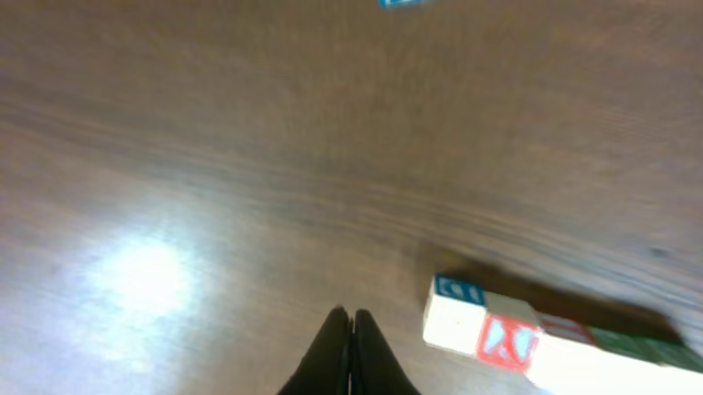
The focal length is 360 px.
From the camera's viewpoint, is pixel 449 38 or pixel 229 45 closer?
pixel 449 38

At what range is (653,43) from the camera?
0.594 ft

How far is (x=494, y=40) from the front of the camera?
0.197 m

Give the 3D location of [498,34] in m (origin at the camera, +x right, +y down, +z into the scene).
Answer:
(0.083, -0.090, 0.196)

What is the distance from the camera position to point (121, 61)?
25.0 cm

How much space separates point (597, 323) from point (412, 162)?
5.74 inches

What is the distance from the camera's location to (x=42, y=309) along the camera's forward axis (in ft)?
1.015

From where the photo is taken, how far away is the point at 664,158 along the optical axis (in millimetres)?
189

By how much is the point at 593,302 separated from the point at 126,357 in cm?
35.1

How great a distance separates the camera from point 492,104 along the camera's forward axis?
203mm

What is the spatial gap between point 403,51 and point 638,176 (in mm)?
147

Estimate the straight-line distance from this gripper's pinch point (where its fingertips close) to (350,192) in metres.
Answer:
0.140

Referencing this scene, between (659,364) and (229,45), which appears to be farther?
(229,45)

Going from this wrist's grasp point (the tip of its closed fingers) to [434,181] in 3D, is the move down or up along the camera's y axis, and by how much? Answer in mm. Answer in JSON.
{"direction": "up", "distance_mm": 44}

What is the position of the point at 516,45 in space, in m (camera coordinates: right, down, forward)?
(0.093, -0.083, 0.195)

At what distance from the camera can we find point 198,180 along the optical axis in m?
0.253

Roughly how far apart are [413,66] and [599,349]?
7.23 inches

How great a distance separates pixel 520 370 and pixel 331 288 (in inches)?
4.81

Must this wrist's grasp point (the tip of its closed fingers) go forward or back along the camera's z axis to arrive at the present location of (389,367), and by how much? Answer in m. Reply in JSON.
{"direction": "back", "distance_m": 0.032}

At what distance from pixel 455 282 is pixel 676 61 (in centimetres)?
16.3

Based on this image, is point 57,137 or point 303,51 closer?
point 303,51

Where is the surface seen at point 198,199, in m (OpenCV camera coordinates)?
(-0.108, 0.002, 0.256)

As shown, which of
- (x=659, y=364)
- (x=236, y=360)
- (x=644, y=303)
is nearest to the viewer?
(x=659, y=364)

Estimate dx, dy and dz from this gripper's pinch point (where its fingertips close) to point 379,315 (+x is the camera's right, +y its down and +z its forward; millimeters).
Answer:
(21, 46, 146)

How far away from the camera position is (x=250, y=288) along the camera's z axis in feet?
0.850

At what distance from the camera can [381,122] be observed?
21.8 centimetres

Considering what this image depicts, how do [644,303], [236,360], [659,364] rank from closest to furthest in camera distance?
[659,364] < [644,303] < [236,360]
